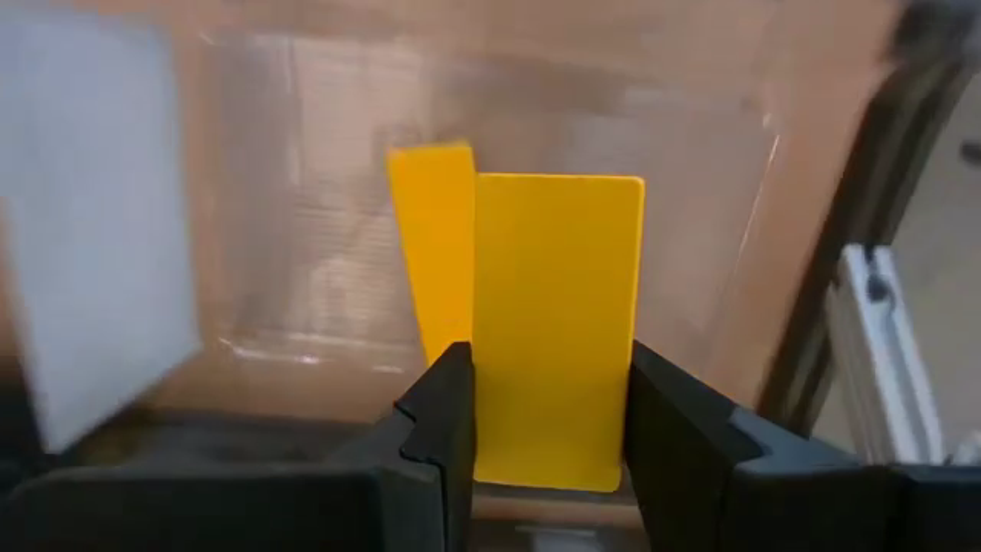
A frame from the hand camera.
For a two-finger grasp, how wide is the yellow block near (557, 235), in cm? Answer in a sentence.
To fit around the yellow block near (557, 235), the fingers should spread 2.8 cm.

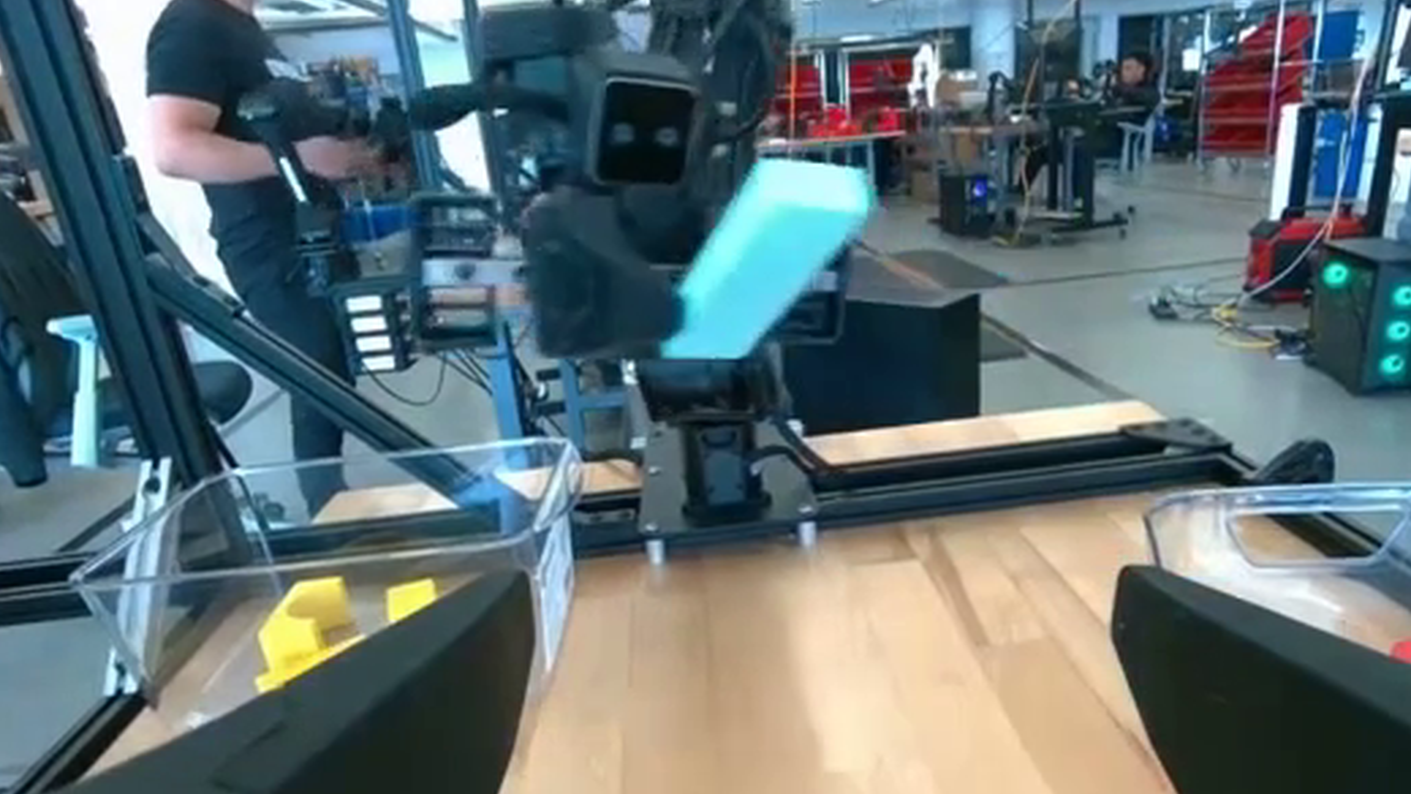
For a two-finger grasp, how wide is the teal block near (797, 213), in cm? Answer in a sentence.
To fit around the teal block near (797, 213), the fingers should spread 3.6 cm.

